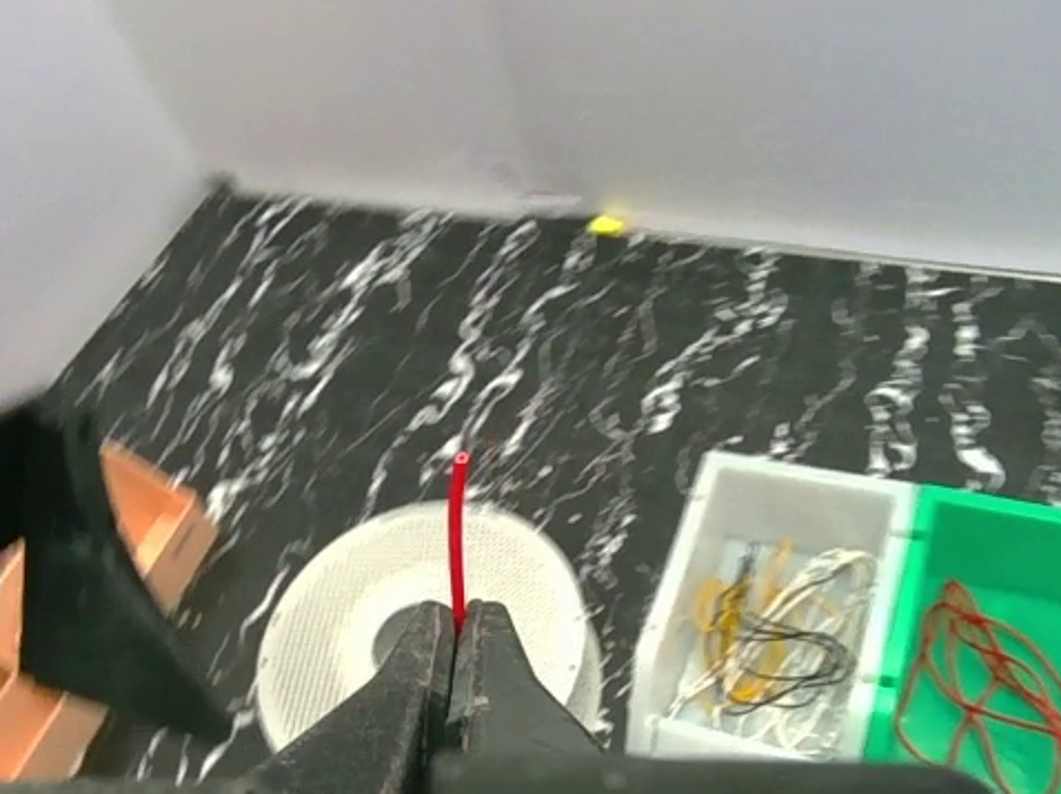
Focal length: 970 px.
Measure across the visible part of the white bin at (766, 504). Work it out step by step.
True size ~ 11.8 cm
Opposite edges: (658, 594), (884, 643)
Apparent size = sqrt((884 - 658)**2 + (643 - 594)**2) = 231 px
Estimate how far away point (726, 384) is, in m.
0.71
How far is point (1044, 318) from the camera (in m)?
0.68
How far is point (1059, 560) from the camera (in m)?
0.52
